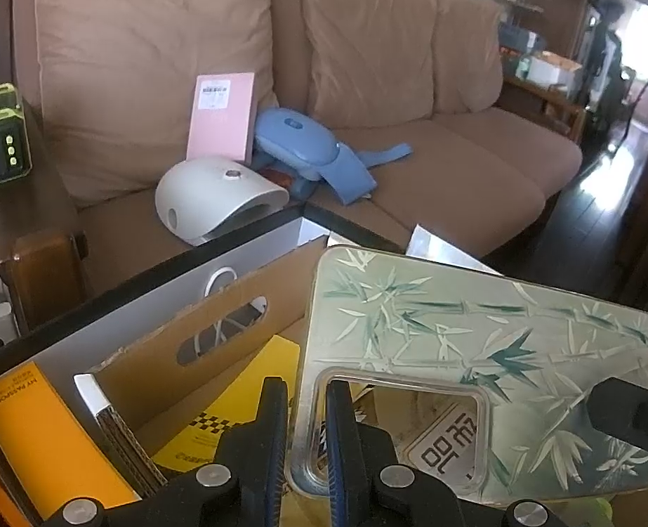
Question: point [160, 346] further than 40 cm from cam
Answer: No

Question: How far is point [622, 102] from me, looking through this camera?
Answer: 364.1 cm

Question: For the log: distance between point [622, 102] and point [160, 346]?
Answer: 510.4 cm

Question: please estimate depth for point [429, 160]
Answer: 104.5 cm

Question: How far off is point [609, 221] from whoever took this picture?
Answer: 221.1 cm

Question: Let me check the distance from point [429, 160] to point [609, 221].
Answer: 187.1 cm

